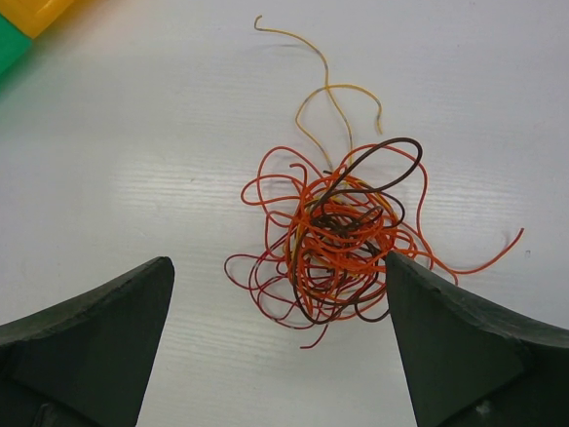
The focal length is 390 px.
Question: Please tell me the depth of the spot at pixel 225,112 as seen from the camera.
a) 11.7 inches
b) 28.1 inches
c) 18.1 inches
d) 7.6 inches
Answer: a)

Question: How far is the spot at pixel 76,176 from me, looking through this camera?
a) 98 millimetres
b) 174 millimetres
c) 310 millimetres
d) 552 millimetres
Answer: c)

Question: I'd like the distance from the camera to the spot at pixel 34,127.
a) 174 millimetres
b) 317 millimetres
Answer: b)

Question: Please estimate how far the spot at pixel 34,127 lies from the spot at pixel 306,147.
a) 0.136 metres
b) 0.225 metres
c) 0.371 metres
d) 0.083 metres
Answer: b)

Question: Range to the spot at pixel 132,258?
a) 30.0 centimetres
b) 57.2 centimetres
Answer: a)

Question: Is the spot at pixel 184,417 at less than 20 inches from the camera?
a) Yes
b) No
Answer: a)

